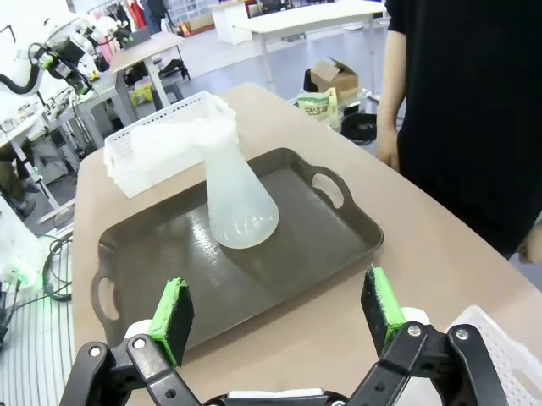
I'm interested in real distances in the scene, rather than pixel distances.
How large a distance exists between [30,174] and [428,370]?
2669 millimetres

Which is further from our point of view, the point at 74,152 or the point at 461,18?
the point at 74,152

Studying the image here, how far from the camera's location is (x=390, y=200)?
46.0cm

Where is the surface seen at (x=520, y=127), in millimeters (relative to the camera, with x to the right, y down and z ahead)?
(343, -114, 316)

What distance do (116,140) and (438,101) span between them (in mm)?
708

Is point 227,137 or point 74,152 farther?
point 74,152

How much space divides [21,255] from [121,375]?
2.713 ft

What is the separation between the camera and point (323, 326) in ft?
1.120

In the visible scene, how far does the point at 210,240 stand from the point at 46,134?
115.17 inches

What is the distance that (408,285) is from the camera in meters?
0.353

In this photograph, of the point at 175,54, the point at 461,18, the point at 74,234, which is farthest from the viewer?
the point at 175,54

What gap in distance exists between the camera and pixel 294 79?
10.223 ft

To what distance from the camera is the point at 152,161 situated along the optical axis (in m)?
0.569

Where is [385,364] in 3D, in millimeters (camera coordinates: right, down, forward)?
(32, 44, 75)

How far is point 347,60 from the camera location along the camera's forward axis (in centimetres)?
332.7

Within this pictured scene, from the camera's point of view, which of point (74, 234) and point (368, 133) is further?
point (368, 133)

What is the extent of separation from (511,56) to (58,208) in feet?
9.357

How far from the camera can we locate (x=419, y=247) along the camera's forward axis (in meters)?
0.388

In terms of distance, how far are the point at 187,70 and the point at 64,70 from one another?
12.465 ft

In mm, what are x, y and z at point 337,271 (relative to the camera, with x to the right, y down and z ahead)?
(79, 75, 363)

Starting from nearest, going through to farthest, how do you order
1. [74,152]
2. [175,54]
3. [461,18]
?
[461,18] → [74,152] → [175,54]

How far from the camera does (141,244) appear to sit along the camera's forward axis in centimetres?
49.3

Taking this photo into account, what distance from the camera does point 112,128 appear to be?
2569mm
